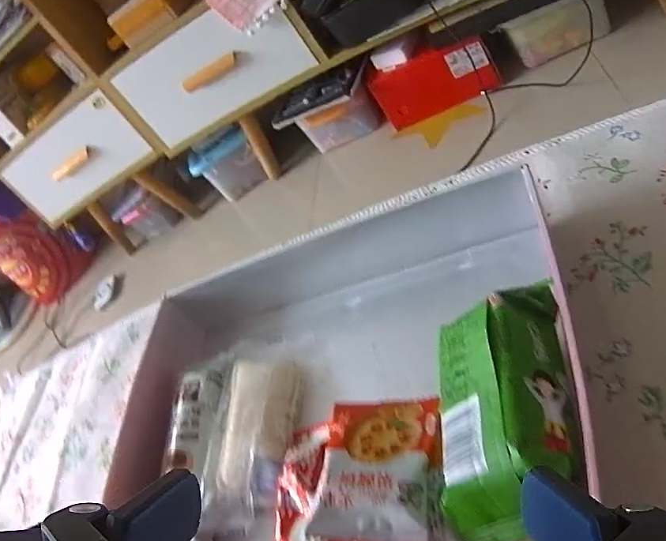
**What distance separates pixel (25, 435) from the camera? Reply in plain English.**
The camera sees pixel (25, 435) at a depth of 48.3 cm.

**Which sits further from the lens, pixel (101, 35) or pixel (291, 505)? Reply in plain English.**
Of pixel (291, 505) and pixel (101, 35), the one with the larger depth is pixel (101, 35).

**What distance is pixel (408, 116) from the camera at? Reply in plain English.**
Pixel (408, 116) has a depth from the camera of 109.2 cm.

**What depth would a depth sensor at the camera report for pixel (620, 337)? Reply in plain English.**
In this image, the depth of pixel (620, 337) is roughly 25.0 cm.

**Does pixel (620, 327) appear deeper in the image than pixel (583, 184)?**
No.

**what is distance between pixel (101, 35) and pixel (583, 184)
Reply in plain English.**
A straight line from pixel (101, 35) to pixel (583, 184) would be 107.7 cm long.

